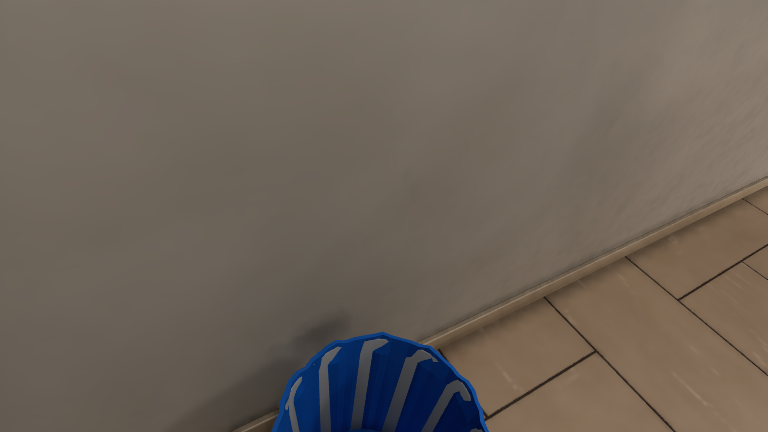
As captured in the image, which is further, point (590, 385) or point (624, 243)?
point (624, 243)

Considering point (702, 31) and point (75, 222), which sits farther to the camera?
point (702, 31)

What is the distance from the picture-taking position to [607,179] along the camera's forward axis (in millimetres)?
812

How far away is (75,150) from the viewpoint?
0.31 m

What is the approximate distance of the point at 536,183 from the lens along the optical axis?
2.243 feet

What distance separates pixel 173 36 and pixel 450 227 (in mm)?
433

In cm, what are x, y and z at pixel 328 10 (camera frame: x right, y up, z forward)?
(-4.2, 15.4, 33.9)

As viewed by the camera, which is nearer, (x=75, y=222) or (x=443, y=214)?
(x=75, y=222)

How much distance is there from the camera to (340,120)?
16.23 inches

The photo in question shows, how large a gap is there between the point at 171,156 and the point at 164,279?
137 millimetres

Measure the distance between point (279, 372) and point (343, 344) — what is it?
12.6 centimetres

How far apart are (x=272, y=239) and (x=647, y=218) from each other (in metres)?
0.97

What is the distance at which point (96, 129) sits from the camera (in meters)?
0.31

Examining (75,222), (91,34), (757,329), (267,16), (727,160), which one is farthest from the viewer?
(727,160)

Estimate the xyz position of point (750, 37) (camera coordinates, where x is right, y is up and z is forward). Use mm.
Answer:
(600, 292, 740)

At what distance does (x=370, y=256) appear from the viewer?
580 millimetres

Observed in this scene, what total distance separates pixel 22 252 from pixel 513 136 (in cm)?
50.9

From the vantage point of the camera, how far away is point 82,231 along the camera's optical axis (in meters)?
0.35

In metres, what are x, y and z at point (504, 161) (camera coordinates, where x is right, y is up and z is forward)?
(0.159, 0.072, 0.598)

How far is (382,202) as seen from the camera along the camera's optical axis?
0.52 metres

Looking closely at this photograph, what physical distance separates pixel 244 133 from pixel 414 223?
274 mm

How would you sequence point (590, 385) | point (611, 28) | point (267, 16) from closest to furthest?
point (267, 16) → point (611, 28) → point (590, 385)

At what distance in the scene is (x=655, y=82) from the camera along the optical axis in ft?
2.21
